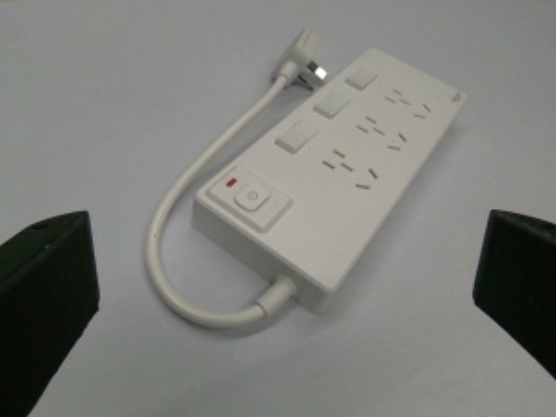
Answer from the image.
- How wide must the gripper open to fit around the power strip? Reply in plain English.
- About 3.3 inches.
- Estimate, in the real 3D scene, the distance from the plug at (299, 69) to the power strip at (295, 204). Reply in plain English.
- Around 5.2 inches, point to point.
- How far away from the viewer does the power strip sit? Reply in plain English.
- Close to 8.4 inches.
